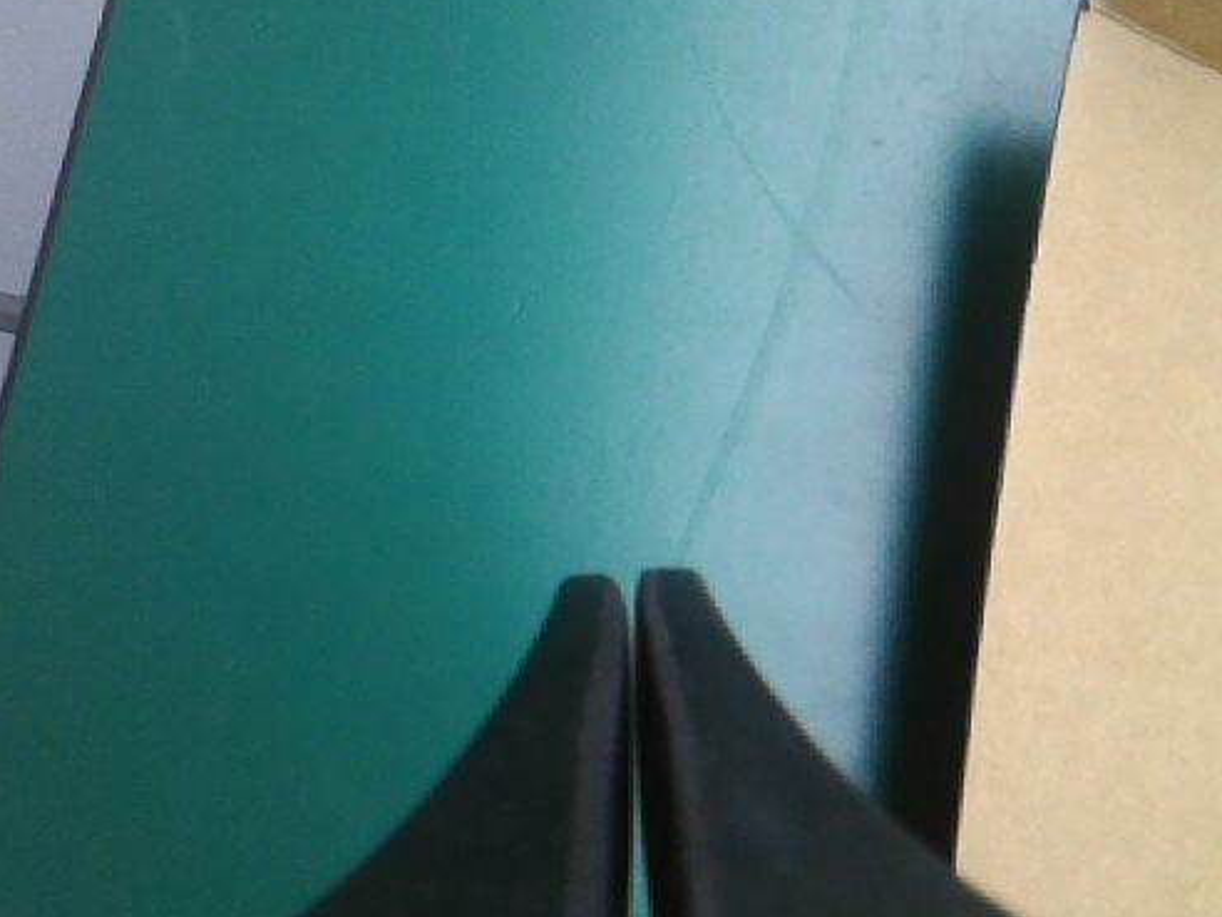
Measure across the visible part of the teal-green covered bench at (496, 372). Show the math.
Actual span ~ 24.3 cm
Opposite edges: (50, 253), (971, 500)
Apparent span = sqrt((971 - 50)**2 + (500 - 253)**2) = 954 px
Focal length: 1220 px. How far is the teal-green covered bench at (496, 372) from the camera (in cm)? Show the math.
Depth = focal length * actual span / apparent span = 1220 * 24.3 / 954 = 31.1 cm
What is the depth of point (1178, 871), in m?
0.294
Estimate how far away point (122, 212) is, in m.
0.318
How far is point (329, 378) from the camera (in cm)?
31.5
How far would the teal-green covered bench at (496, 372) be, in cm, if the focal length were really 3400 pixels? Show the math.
Depth = focal length * actual span / apparent span = 3400 * 24.3 / 954 = 86.6 cm
